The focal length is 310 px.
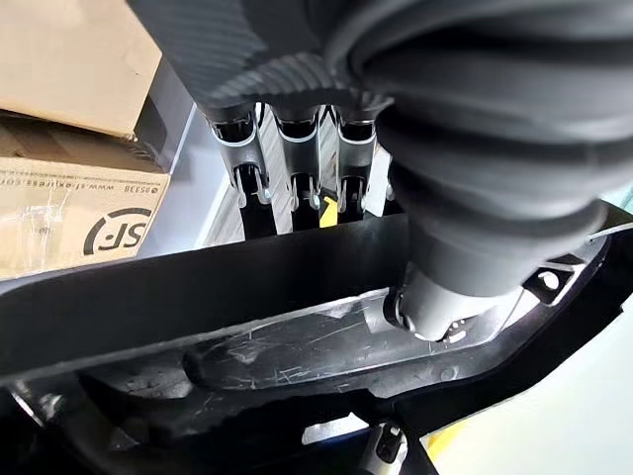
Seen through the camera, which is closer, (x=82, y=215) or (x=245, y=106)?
(x=245, y=106)

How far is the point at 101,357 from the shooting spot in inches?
3.02

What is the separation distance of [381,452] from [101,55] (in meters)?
0.413

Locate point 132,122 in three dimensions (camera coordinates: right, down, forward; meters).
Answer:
(-0.229, -0.160, 0.372)

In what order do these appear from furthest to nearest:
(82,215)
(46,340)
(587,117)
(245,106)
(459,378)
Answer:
(82,215) → (459,378) → (245,106) → (46,340) → (587,117)

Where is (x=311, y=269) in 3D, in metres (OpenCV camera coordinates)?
(-0.004, 0.005, 0.100)

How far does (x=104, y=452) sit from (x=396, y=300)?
0.145 meters

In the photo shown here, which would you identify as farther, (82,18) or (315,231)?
(82,18)

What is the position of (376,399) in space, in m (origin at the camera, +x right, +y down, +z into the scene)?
(0.035, 0.095, 0.205)

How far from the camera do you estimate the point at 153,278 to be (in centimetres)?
9.4

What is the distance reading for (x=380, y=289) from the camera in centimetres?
9.5

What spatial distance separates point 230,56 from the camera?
6.8 centimetres

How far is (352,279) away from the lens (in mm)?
97

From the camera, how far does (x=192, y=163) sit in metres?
0.433

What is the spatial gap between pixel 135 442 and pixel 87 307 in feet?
0.355

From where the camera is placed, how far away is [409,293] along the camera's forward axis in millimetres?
84

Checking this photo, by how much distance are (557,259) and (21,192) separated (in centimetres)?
40.6

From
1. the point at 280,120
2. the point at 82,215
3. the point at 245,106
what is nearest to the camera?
the point at 245,106

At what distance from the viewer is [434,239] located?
0.065 meters

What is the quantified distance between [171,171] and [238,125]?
369 millimetres

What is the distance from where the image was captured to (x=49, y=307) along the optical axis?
0.086 meters

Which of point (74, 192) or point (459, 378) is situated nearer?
point (459, 378)

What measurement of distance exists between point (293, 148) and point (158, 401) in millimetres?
136
